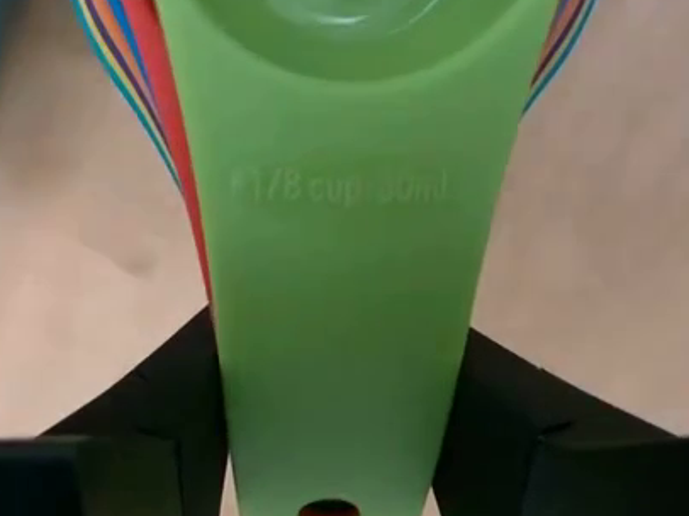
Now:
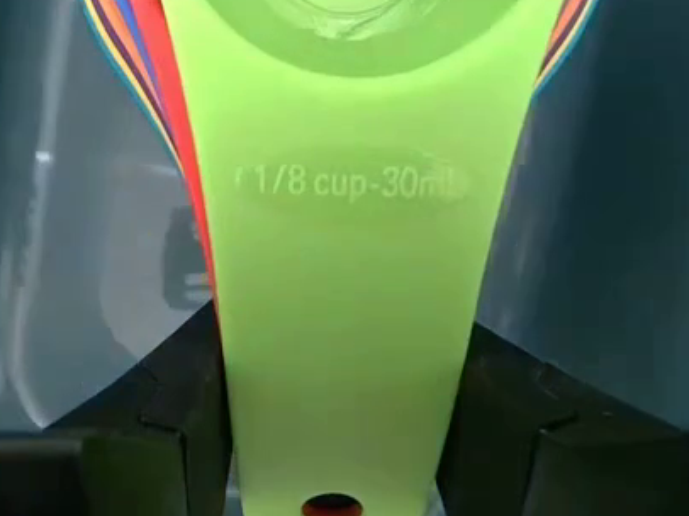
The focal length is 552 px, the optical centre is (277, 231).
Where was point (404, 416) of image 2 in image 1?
moved
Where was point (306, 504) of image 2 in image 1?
moved
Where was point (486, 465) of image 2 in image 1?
on the gripper
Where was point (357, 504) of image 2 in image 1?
moved
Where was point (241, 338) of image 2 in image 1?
moved
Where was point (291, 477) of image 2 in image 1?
moved
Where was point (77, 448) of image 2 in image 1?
on the gripper
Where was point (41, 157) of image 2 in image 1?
out of view
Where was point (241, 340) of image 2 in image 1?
moved
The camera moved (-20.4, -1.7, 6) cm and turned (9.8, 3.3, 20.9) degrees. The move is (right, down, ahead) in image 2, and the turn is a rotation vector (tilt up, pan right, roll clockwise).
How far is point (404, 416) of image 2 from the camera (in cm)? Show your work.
Match in image 1: it moved, so can't triangulate
Depth ≈ 8.1 cm
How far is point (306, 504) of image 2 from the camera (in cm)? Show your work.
Match in image 1: it moved, so can't triangulate
Depth ≈ 9.4 cm
